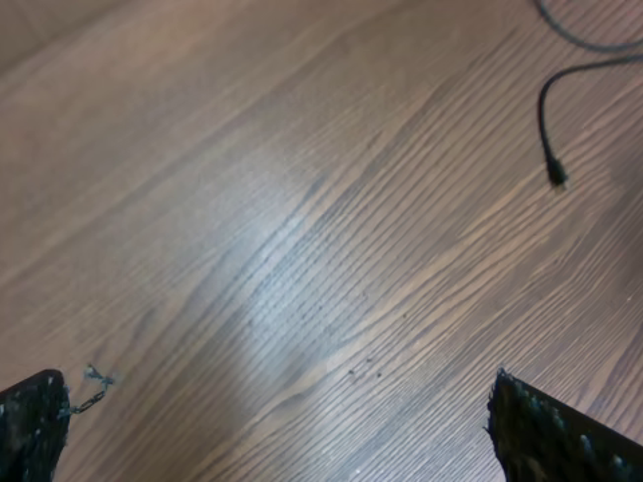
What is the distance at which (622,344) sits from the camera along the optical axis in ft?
1.322

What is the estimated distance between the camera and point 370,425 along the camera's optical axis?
35.3cm

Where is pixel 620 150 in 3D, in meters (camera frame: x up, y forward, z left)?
(0.089, 0.448, -0.291)

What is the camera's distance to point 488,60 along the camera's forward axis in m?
0.449

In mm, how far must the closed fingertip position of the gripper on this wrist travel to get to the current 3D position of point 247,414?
270

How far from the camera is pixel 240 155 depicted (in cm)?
38.5

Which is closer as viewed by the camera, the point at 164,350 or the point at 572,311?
the point at 164,350

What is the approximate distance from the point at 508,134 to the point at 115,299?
0.388 m

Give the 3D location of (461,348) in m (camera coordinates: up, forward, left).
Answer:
(-0.091, 0.379, -0.117)

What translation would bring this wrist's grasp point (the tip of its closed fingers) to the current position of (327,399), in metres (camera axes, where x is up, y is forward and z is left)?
(-0.094, 0.257, -0.013)

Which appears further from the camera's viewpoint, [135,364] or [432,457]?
[432,457]

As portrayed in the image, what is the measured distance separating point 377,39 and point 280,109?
12.4cm

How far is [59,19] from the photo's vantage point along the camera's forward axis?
0.371 meters

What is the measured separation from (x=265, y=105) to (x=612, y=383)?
0.391m

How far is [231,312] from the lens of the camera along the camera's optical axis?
1.163 feet

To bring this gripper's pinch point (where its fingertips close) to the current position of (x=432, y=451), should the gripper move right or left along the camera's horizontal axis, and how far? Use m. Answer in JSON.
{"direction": "right", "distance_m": 0.097}

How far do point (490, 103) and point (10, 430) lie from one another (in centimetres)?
45.8

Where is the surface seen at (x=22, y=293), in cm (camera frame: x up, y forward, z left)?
(-4.3, 33.0, 24.2)

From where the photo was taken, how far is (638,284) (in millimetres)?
419

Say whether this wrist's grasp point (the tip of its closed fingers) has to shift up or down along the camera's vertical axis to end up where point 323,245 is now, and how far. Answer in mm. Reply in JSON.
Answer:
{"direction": "up", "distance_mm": 30}

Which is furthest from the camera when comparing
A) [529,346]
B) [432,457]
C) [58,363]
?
[529,346]

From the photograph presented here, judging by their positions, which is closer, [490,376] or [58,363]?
[58,363]

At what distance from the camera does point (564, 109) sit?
0.449 metres

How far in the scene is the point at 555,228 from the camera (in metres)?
0.418

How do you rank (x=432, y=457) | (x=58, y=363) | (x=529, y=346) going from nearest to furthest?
(x=58, y=363) → (x=432, y=457) → (x=529, y=346)

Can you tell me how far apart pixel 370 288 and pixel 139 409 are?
21.0cm

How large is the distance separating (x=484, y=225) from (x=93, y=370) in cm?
35.5
